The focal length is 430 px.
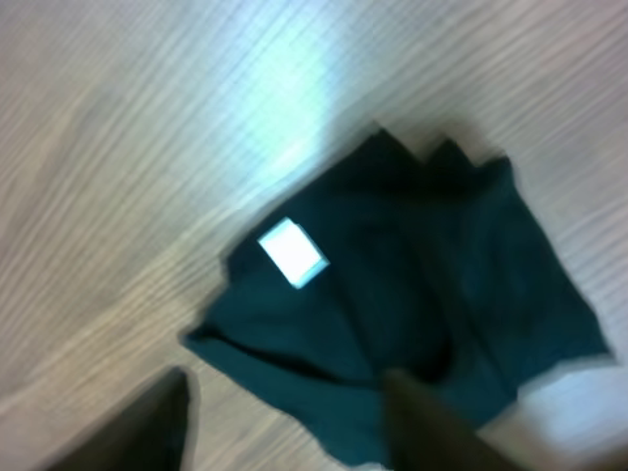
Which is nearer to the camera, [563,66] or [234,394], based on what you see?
[563,66]

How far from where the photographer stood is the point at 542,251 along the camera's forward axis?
30.6cm

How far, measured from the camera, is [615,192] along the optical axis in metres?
0.295

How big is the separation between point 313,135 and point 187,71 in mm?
97

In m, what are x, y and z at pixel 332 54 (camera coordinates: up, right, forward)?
(0.119, 0.012, 0.278)

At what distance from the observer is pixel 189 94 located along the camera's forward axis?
29.0 centimetres

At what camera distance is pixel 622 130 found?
0.283 metres

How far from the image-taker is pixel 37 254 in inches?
13.14

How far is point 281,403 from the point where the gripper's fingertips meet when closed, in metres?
0.277

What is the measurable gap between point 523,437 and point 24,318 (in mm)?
435

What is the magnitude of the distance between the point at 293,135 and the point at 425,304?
0.509ft

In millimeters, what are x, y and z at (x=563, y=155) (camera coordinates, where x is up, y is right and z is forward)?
(53, 164, 289)

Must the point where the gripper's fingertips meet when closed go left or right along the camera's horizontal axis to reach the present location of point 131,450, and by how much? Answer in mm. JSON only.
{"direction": "left", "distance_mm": 19}

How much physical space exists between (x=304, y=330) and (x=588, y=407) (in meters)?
0.230

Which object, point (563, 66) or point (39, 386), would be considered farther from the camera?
point (39, 386)

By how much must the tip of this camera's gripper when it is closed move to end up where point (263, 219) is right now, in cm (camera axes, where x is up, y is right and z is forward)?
(4.7, -3.1, 22.0)

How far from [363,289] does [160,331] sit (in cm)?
17.3

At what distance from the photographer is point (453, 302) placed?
0.313 metres

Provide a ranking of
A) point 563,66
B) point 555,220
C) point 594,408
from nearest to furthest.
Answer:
point 563,66
point 555,220
point 594,408

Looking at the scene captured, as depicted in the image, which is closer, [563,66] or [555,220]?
[563,66]

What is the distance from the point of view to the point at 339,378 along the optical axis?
0.340 m

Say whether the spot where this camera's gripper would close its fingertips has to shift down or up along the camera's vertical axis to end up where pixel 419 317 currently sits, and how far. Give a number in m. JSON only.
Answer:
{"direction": "down", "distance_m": 0.026}

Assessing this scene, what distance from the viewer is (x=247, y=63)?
0.926ft

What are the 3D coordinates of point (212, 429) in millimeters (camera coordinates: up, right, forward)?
(-175, -92, 376)

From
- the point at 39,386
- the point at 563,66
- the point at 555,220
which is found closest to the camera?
the point at 563,66

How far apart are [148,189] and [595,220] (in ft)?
1.044

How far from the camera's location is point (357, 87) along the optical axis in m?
0.283
